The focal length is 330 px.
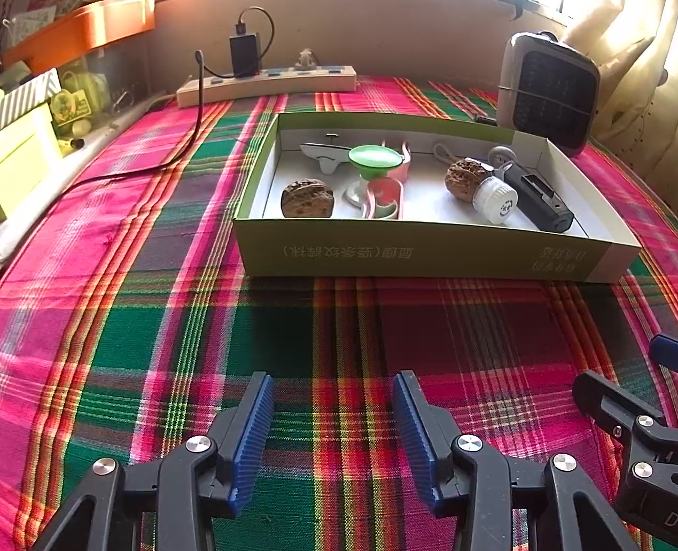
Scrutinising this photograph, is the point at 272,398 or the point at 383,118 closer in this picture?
the point at 272,398

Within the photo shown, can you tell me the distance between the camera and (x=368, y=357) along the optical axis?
0.442 feet

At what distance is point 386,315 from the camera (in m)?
0.15

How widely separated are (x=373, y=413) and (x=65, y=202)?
0.32 m

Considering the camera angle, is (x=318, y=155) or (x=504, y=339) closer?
(x=504, y=339)

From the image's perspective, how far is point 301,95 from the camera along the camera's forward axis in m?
0.39

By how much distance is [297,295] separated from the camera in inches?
6.17

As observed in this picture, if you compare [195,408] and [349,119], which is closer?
[195,408]

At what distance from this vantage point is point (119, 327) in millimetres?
140

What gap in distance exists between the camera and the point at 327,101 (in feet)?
1.21

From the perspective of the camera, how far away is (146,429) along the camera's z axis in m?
0.11

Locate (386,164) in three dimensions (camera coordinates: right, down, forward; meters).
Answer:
(0.028, -0.065, 0.184)

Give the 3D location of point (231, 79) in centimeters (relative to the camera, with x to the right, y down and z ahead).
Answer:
(-14.9, -27.8, 38.8)

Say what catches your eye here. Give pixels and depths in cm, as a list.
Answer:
- shallow green box (418, 255): 15.4 cm
- power strip (268, 85): 38.7 cm

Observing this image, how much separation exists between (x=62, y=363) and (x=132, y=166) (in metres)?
0.21

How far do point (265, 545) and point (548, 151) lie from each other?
1.106ft

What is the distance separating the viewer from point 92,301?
5.94 inches

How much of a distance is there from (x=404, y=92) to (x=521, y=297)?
15.10 inches
